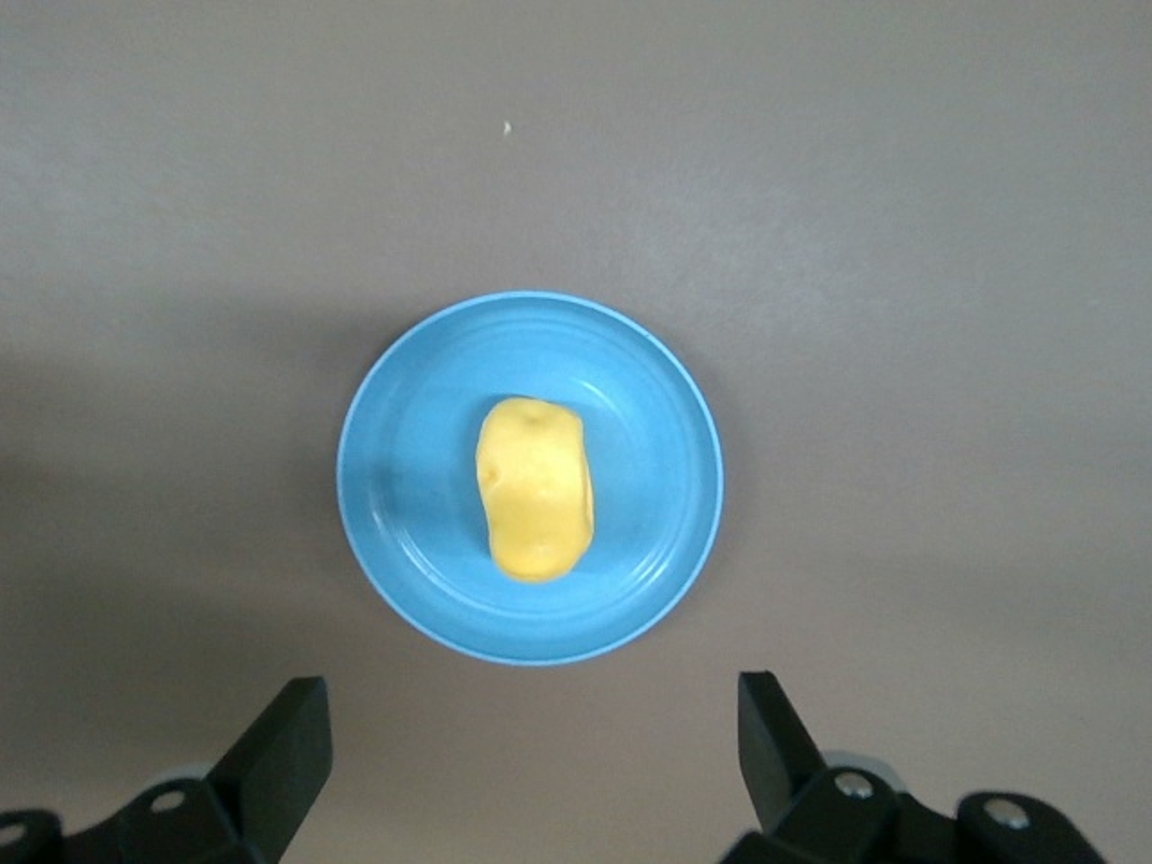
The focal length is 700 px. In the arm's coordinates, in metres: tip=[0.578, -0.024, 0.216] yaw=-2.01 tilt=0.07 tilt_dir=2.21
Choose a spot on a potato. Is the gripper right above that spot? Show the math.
Potato: pixel (530, 490)
Spot straight below the gripper: (563, 506)
Error right in the picture ≈ -0.015 m
Error up in the picture ≈ 0.008 m
Picture right, in the arm's axes = (cos(yaw), sin(yaw)) = (cos(-2.01), sin(-2.01)) = (-0.425, -0.905)
Picture up, in the arm's axes = (-sin(yaw), cos(yaw)) = (0.905, -0.425)
Move = error right * picture right + error up * picture up = -0.015 * (-0.425, -0.905) + 0.008 * (0.905, -0.425) = (0.014, 0.010) m
Target = tip + move = (0.578, -0.024) + (0.014, 0.010) = (0.592, -0.014) m
Distance to move = sqrt(0.014^2 + 0.010^2) = 0.017 m
Lined up (within 0.02 m)? 0.017 < 0.02, so yes
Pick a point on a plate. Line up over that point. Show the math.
Plate: pixel (413, 486)
Spot straight below the gripper: (563, 506)
Error right in the picture ≈ -0.081 m
Error up in the picture ≈ -0.001 m
Picture right, in the arm's axes = (cos(yaw), sin(yaw)) = (cos(-2.01), sin(-2.01)) = (-0.425, -0.905)
Picture up, in the arm's axes = (-sin(yaw), cos(yaw)) = (0.905, -0.425)
Move = error right * picture right + error up * picture up = -0.081 * (-0.425, -0.905) + (-0.001) * (0.905, -0.425) = (0.034, 0.074) m
Target = tip + move = (0.578, -0.024) + (0.034, 0.074) = (0.612, 0.050) m
Distance to move = sqrt(0.034^2 + 0.074^2) = 0.081 m
Lined up already (within 0.02 m)? 0.081 >= 0.02, so no
